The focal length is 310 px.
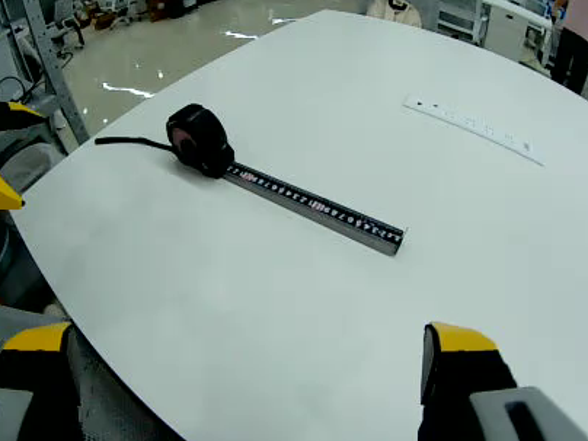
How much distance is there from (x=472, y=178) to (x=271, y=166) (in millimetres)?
293

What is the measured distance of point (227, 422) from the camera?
0.712 ft

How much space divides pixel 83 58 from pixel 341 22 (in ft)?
12.285

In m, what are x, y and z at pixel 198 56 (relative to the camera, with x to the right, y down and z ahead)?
(-0.907, -1.601, 2.594)

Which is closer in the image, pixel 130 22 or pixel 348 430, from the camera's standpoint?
pixel 348 430

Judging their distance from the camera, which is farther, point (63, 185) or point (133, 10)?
point (133, 10)

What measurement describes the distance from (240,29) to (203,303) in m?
3.621

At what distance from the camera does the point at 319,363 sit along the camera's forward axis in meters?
0.254

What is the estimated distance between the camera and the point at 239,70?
60.2cm

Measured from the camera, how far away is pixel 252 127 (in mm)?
464

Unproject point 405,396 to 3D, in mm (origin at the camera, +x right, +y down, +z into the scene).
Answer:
(103, 158, 230)

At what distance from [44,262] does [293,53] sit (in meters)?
0.671

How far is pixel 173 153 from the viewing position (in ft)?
1.399

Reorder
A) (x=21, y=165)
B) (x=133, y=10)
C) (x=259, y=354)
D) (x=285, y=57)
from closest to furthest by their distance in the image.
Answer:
(x=259, y=354), (x=285, y=57), (x=21, y=165), (x=133, y=10)

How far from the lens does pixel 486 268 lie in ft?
1.007

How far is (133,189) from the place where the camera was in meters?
0.380

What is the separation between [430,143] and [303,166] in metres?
0.211

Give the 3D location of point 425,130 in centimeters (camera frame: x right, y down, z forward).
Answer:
(22.3, -14.2, 46.4)

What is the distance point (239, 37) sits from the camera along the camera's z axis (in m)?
2.897

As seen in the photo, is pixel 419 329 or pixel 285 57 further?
pixel 285 57

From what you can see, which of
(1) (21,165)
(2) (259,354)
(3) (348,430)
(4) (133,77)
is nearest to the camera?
(3) (348,430)

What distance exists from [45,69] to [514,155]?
3.810ft

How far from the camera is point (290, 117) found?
1.577 feet
